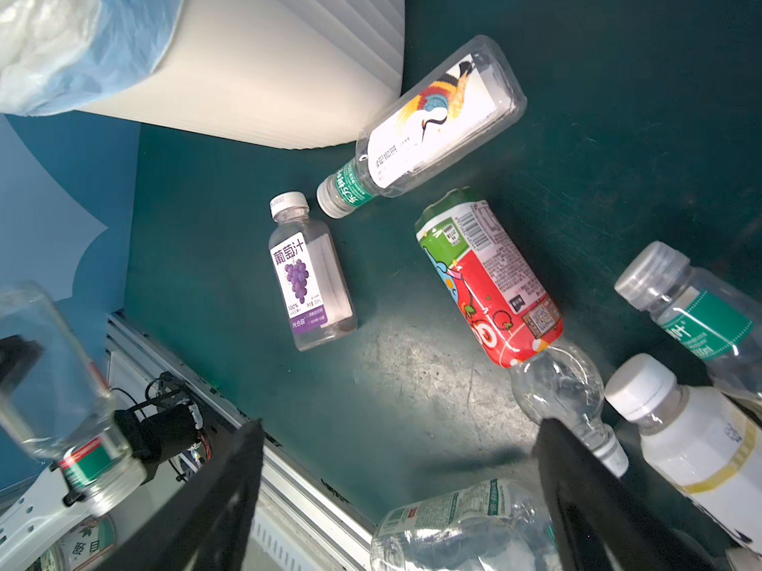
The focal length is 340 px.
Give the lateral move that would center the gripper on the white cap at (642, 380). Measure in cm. Estimate: 15.5 cm to the right.
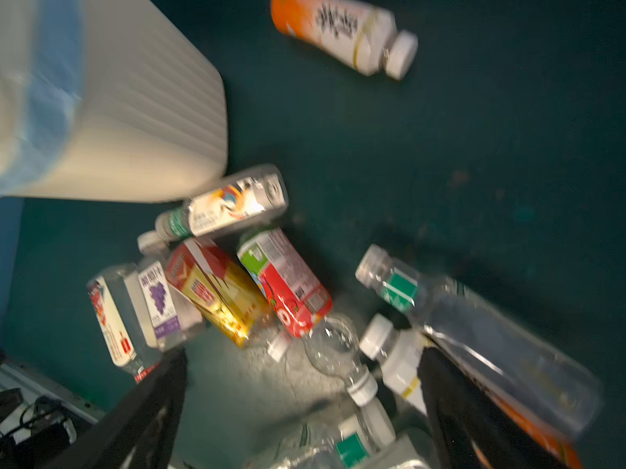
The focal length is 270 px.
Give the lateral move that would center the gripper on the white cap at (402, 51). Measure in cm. Estimate: 11.4 cm to the right.
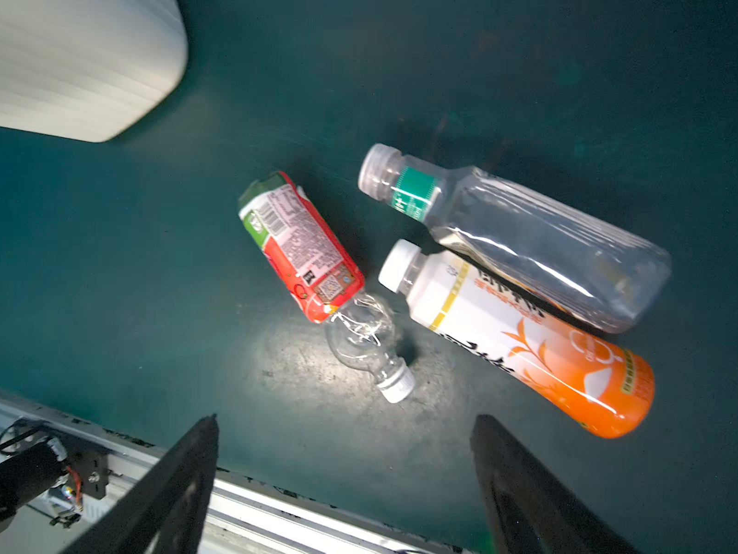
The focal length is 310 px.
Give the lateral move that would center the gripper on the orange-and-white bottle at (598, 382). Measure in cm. Estimate: 16.7 cm to the right.
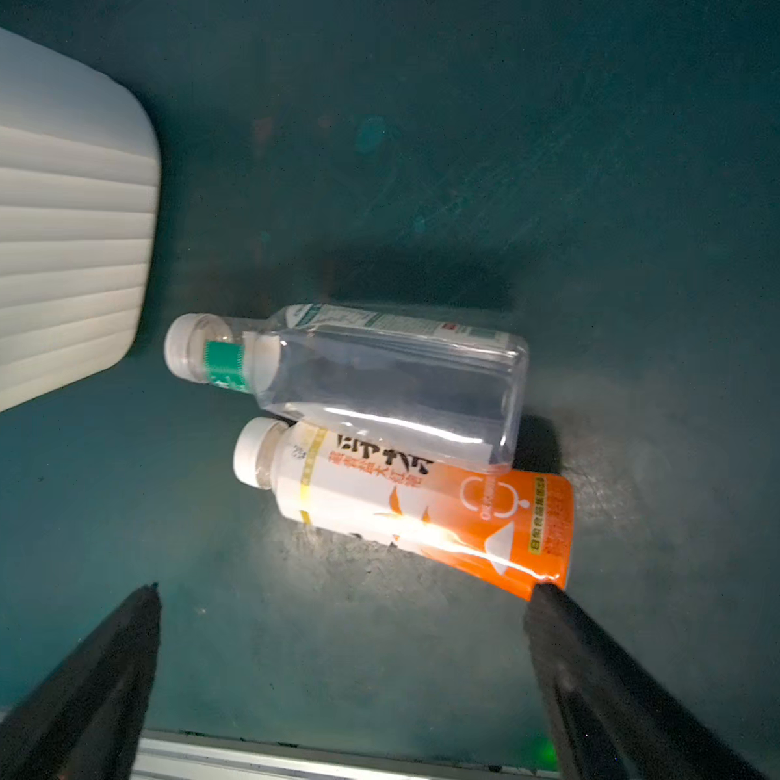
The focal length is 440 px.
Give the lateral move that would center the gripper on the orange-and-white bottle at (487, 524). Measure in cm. Estimate: 7.1 cm to the right.
